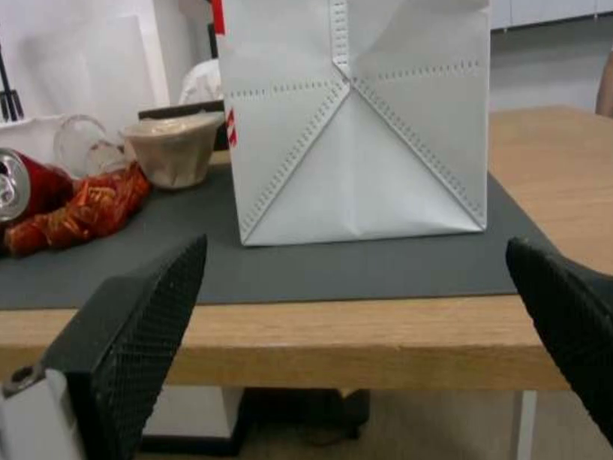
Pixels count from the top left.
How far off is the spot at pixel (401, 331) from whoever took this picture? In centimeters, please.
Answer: roughly 17.4 centimeters
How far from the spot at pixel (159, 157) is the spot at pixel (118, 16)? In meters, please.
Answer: roughly 0.532 meters
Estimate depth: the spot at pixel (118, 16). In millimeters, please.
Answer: roughly 843 millimeters
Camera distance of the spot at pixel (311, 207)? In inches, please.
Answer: roughly 11.1 inches
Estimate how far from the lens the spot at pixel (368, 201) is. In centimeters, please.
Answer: roughly 27.1 centimeters
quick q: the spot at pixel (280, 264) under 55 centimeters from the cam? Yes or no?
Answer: yes
